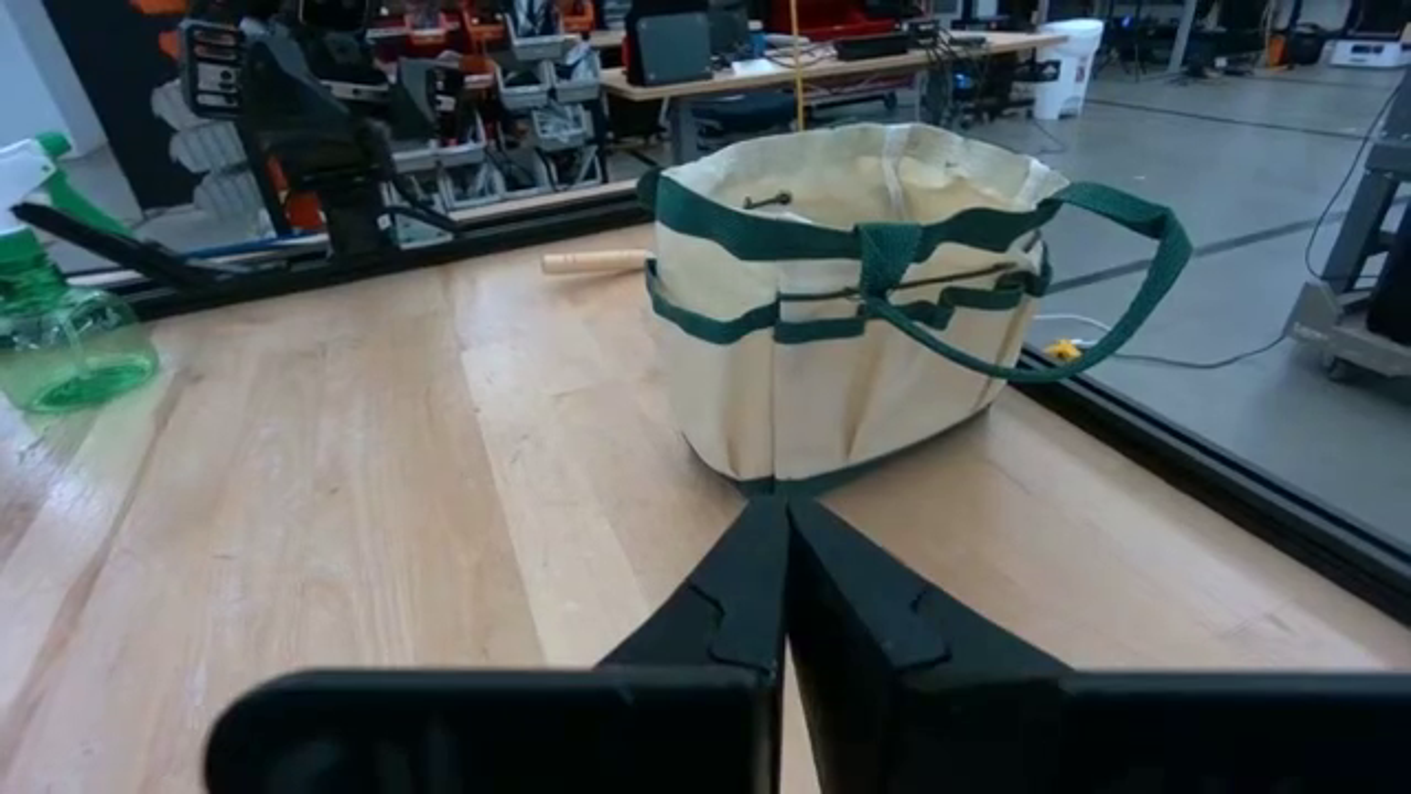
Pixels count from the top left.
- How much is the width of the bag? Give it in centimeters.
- 20.1cm
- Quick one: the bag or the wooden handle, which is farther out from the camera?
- the wooden handle
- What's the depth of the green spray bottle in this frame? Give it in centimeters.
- 48.1cm
